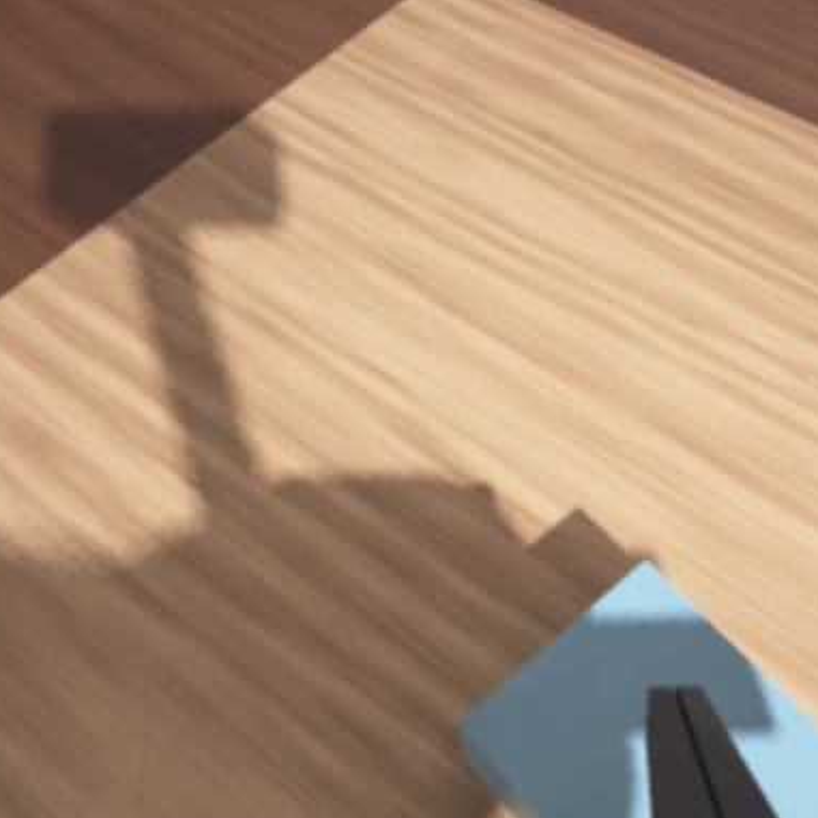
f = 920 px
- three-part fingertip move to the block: Left 6 mm, down 31 mm, forward 28 mm
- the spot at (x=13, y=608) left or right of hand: Left
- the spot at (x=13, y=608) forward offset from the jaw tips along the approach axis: 76 mm
